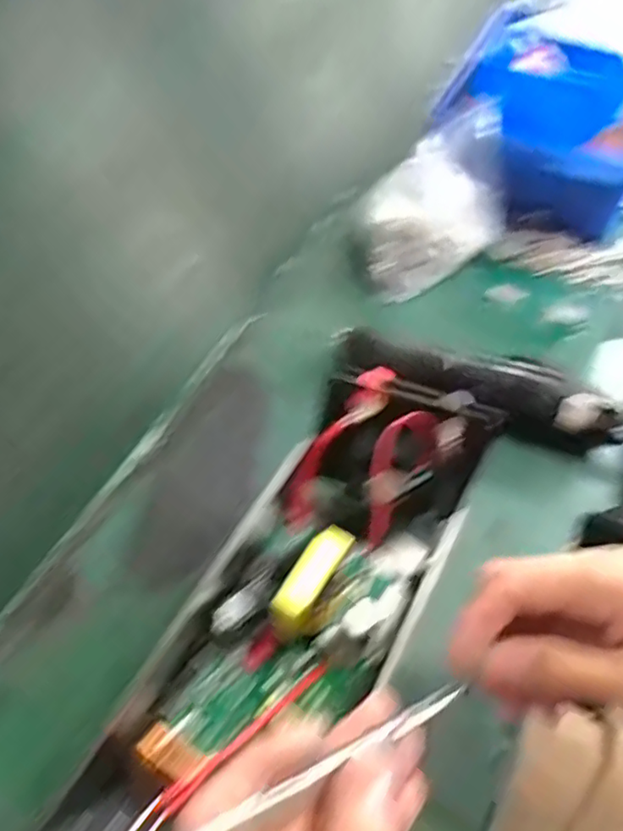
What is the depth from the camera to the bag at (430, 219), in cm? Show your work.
Edge pixels: (374, 292), (489, 184)
Real span across the view ~ 13.3 cm
Span in pixels = sqrt((489 - 374)**2 + (292 - 184)**2) = 158 px
Focal length ~ 610 px
Distance from the camera = focal length * real span / span in pixels = 610 * 13.3 / 158 = 51.3 cm
